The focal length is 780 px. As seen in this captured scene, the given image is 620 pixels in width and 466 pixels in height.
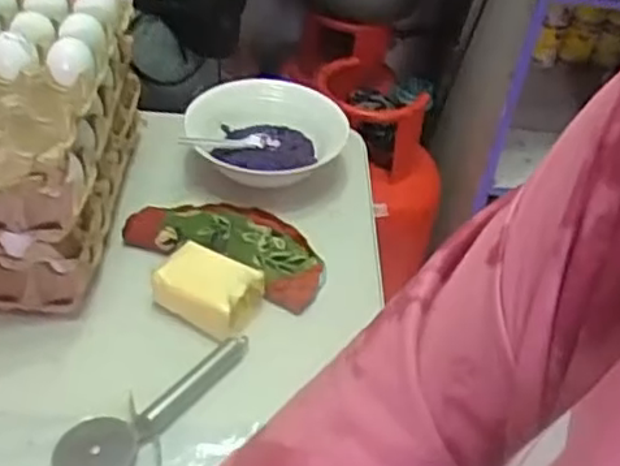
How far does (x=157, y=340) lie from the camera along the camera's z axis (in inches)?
26.84

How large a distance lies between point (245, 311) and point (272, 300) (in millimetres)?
29

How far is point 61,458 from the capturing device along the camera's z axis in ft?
1.893

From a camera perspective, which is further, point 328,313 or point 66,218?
point 328,313

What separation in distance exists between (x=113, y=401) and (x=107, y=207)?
0.691 ft

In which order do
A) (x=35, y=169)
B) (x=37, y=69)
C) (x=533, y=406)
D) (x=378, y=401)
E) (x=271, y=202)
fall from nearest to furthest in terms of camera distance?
(x=533, y=406), (x=378, y=401), (x=35, y=169), (x=37, y=69), (x=271, y=202)

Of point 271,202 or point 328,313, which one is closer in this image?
point 328,313

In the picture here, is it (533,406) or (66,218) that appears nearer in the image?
(533,406)

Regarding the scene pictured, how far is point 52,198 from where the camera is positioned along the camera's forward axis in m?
0.596

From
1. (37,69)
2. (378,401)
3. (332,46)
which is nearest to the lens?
(378,401)

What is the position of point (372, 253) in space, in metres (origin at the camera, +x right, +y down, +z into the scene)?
(0.061, 0.020, 0.762)

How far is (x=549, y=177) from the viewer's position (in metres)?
0.276

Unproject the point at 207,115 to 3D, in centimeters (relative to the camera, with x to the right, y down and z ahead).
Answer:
(-11.5, -13.1, 86.7)

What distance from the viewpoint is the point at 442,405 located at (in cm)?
30.5

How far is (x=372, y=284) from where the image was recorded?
0.742 m

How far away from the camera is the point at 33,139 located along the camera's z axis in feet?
1.944

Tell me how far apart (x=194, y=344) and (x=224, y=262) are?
77 millimetres

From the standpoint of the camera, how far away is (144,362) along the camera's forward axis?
25.86 inches

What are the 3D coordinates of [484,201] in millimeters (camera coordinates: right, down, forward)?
(314, -57, 1407)

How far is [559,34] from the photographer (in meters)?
1.749

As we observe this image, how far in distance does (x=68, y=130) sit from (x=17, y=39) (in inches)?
4.45

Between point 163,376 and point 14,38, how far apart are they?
0.304 m

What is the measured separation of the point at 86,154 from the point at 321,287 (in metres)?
0.243
